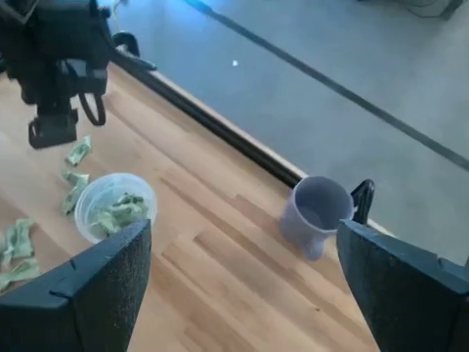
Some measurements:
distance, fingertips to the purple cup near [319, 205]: 16.1 inches.
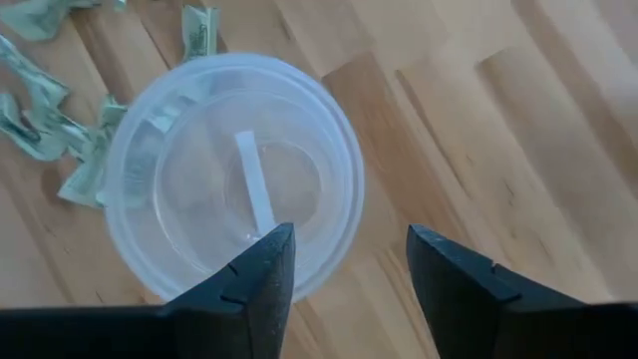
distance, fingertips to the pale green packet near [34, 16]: 11.2 inches.
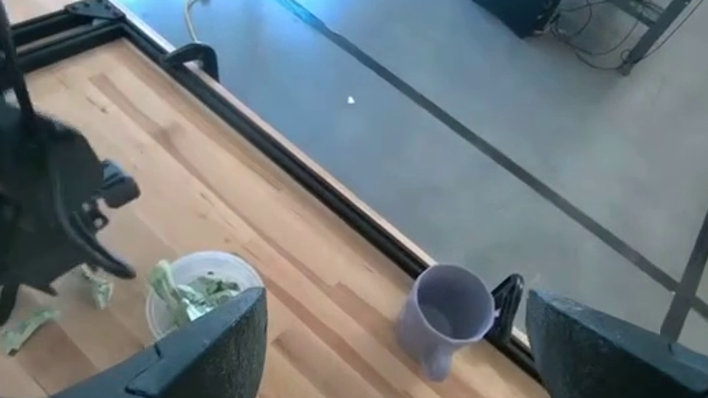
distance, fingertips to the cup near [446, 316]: 16.5 inches.
